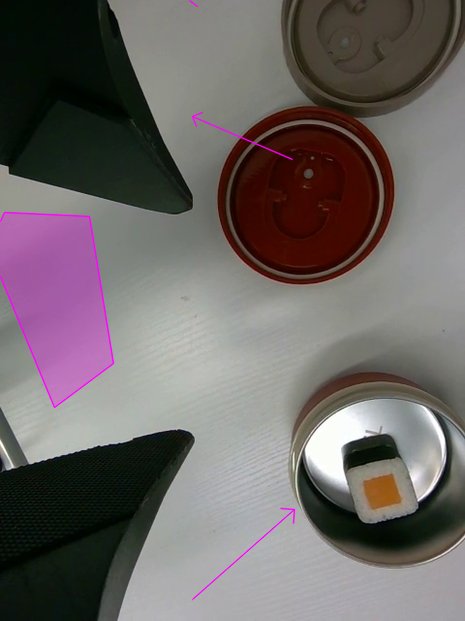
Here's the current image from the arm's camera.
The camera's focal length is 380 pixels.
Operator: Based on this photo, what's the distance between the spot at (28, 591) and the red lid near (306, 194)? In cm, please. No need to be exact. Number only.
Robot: 26
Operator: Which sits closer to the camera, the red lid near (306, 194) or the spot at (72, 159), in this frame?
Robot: spot at (72, 159)
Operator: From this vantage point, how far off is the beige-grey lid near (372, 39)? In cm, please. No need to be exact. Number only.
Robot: 25
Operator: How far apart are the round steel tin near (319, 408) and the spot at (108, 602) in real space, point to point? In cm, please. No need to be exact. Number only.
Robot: 20
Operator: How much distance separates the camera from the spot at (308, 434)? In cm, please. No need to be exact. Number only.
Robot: 24
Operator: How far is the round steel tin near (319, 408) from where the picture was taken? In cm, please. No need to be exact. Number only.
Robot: 25
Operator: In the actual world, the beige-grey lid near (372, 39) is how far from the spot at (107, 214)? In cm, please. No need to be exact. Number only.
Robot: 22
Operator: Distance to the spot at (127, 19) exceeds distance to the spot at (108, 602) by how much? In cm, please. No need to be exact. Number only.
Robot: 21
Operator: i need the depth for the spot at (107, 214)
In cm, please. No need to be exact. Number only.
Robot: 29
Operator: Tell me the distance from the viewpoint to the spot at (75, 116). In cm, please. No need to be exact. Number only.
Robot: 8
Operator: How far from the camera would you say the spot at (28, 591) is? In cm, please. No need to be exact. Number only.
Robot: 6
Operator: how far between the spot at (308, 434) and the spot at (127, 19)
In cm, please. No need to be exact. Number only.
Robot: 32
